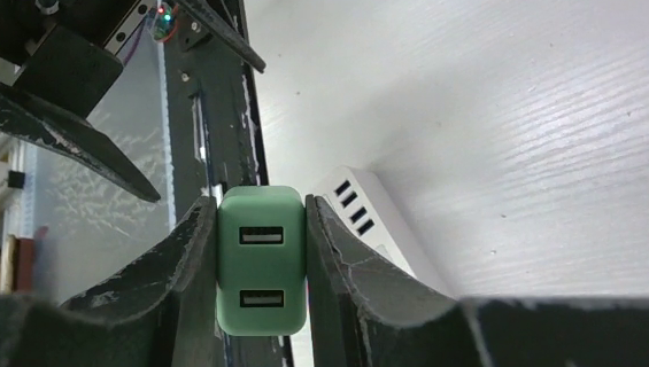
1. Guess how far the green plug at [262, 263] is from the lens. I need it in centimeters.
14.0 centimeters.
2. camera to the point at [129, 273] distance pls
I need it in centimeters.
8.6 centimeters.
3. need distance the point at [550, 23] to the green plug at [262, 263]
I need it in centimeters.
23.8 centimeters.
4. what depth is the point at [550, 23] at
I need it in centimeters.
29.1 centimeters.
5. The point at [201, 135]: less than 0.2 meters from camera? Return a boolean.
False
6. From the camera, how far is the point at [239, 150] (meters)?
0.435 meters.
